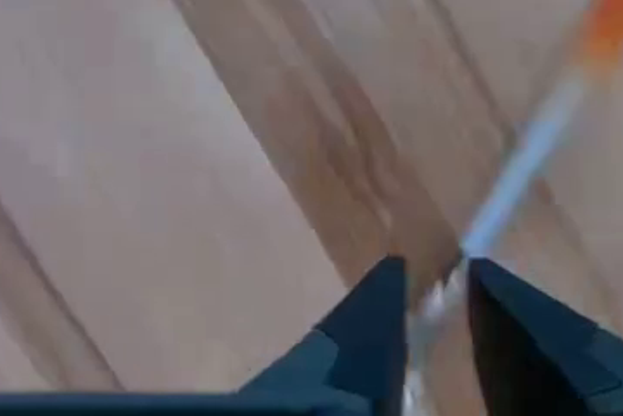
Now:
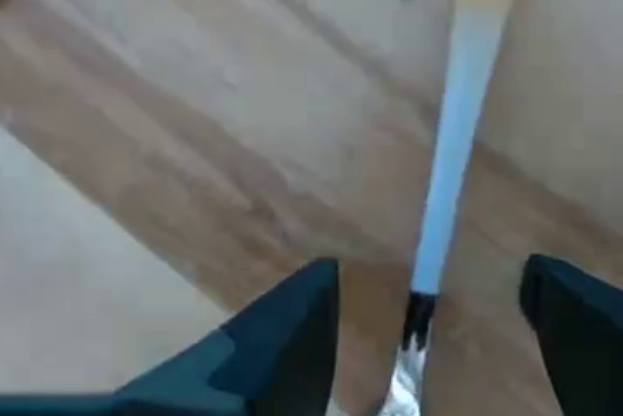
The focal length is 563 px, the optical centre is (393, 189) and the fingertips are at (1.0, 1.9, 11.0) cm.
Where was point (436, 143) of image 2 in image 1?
[506, 167]
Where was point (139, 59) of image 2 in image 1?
[315, 10]
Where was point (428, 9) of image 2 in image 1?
[537, 60]
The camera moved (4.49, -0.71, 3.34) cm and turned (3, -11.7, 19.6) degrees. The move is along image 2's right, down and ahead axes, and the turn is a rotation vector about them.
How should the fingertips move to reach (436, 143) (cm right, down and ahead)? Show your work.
Match in image 1: (506, 167)
Lens distortion: small
With the camera's turn undone = (506, 167) rotated by (-3, 11.7, -19.6) degrees = (620, 136)
Parallax in x = 620 - 436 = 184 px
Pixels from centre = 620 - 393 = 227 px
Depth = (focal length × move right - pixels from centre × move ahead) / parallax = (563 × 4.49 - 227 × 3.34) / 184 = (2527.87 - 758.18) / 184 = 1769.69 / 184 = 9.6 cm
Right of the camera = (x - centre x) × depth / focal length = (436 - 393) × 9.6 / 563 = 0.7 cm
Down from the camera = (y - centre y) × depth / focal length = (143 - 189) × 9.6 / 563 = -0.8 cm
From the fingertips = (right, down, depth) - fingertips = (0.7, -0.8, 9.6) - (1.0, 1.9, 11.0) = (-0.3, -2.7, -1.4) cm
Would closing now pinch that exact spot? no
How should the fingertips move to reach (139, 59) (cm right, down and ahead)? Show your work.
Match in image 1: (315, 10)
Lens distortion: small
With the camera's turn undone = (315, 10) rotated by (-3, 11.7, -19.6) degrees = (380, 60)
Parallax in x = 380 - 139 = 241 px
Pixels from centre = 380 - 393 = -13 px
Depth = (focal length × move right - pixels from centre × move ahead) / parallax = (563 × 4.49 - (-13) × 3.34) / 241 = (2527.87 - (-43.42)) / 241 = 2571.29 / 241 = 10.7 cm
Right of the camera = (x - centre x) × depth / focal length = (139 - 393) × 10.7 / 563 = -4.8 cm
Down from the camera = (y - centre y) × depth / focal length = (59 - 189) × 10.7 / 563 = -2.5 cm
From the fingertips = (right, down, depth) - fingertips = (-4.8, -2.5, 10.7) - (1.0, 1.9, 11.0) = (-5.8, -4.4, -0.3) cm
Would closing now pinch that exact spot? no
